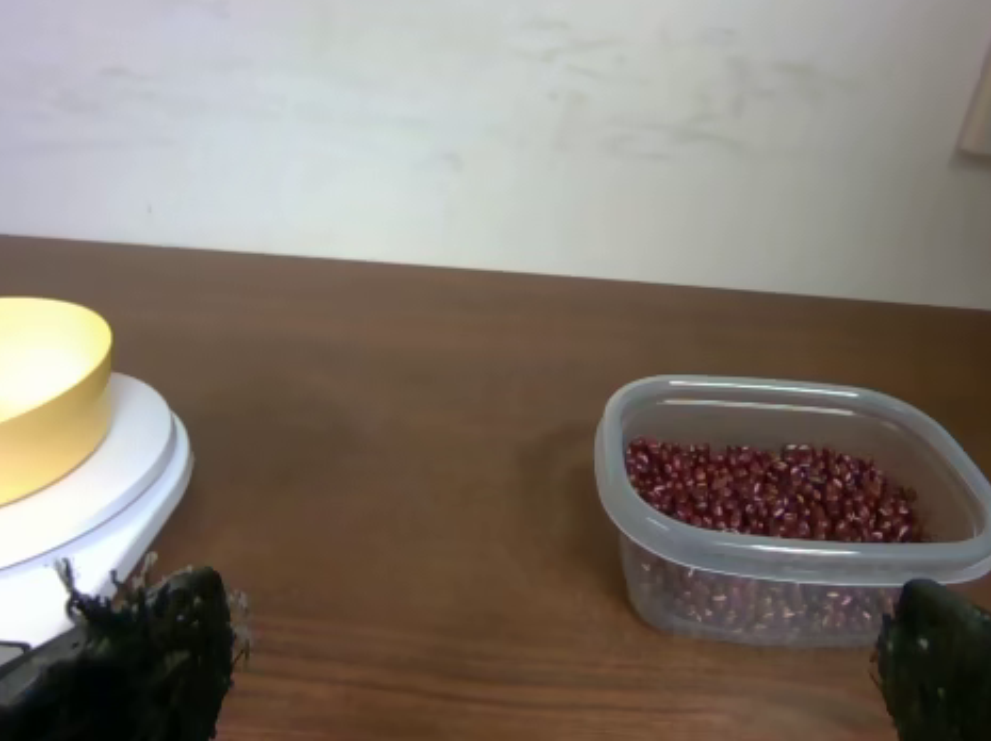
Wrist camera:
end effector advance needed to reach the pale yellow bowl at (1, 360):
9.0 in.
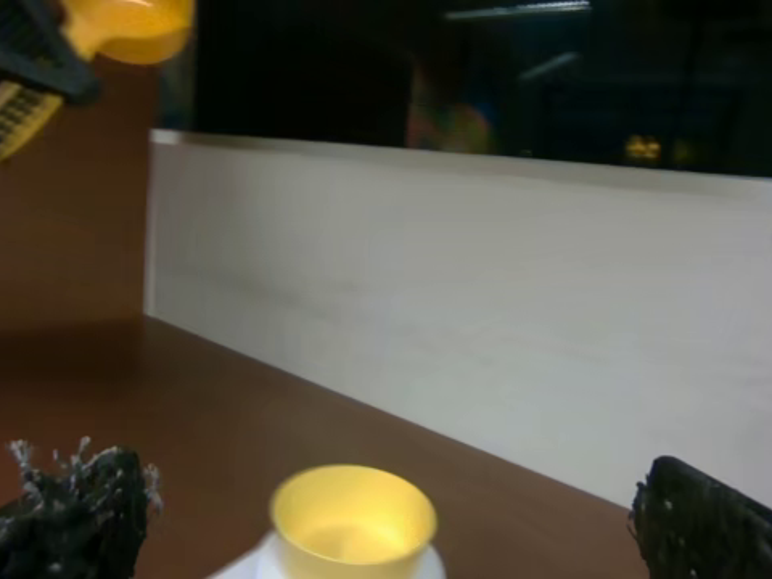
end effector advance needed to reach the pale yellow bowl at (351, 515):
9.6 in.
